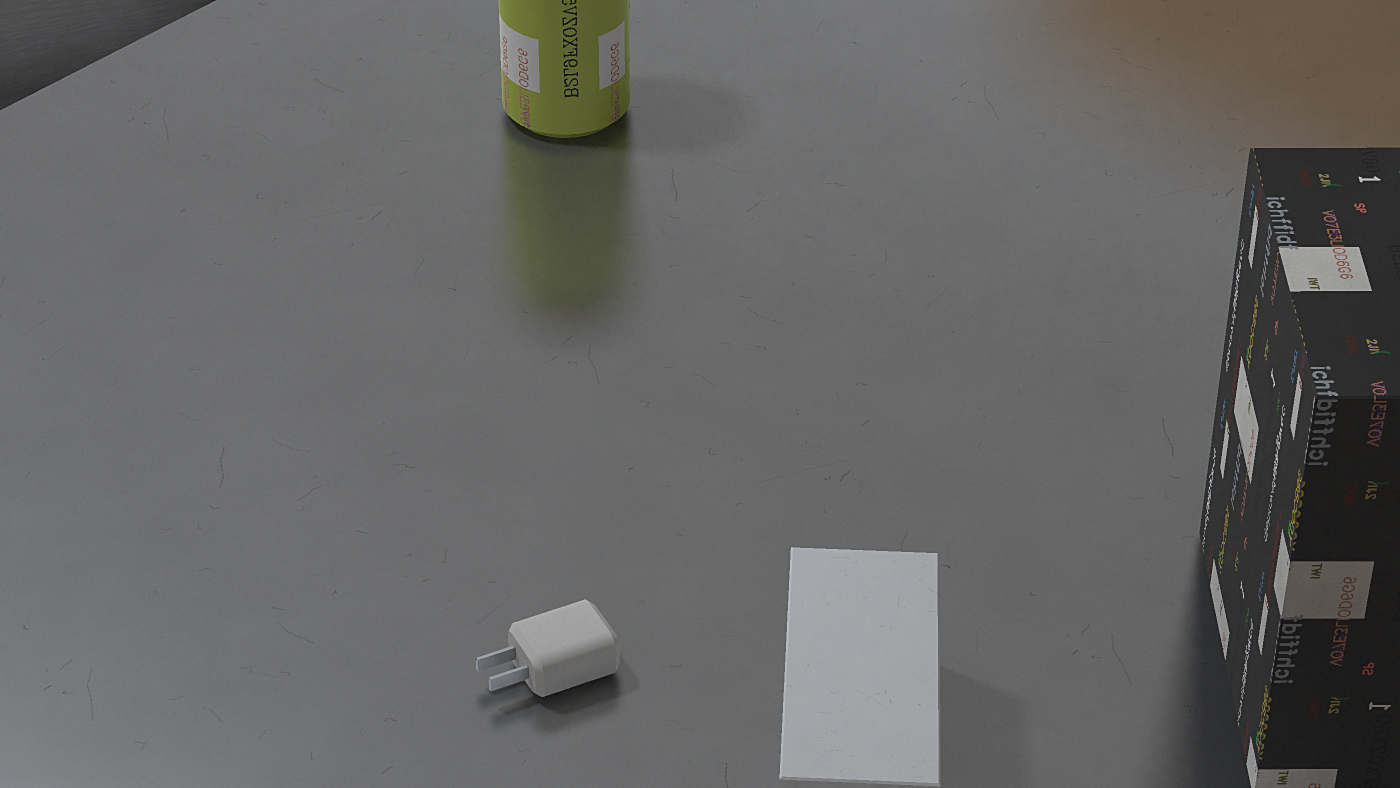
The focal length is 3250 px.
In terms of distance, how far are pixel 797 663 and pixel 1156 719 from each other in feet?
0.52

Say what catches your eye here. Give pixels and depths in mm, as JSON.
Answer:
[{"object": "box", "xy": [862, 670], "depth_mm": 1225}]

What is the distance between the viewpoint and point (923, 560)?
1275mm

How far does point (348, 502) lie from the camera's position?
4.567ft

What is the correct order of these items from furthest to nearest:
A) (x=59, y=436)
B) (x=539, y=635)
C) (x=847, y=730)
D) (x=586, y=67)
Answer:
(x=586, y=67), (x=59, y=436), (x=539, y=635), (x=847, y=730)

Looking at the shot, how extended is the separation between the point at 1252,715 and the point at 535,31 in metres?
0.53

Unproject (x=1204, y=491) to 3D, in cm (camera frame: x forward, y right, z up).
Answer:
(140.1, 21.8, -4.2)

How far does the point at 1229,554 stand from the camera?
1.30 m

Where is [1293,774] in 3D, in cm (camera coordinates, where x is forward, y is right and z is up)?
(124.7, 22.8, -14.6)

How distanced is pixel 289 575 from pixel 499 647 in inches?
3.93

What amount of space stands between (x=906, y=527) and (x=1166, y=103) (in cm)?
36.4

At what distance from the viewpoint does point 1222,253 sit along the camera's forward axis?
1541 mm

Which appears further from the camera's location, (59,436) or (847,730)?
(59,436)

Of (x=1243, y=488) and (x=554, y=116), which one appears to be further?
(x=554, y=116)

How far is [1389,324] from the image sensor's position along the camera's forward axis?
45.95 inches

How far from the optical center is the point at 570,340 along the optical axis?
148.4 cm

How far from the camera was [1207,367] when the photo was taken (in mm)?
1471

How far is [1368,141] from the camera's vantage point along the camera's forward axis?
5.306 feet
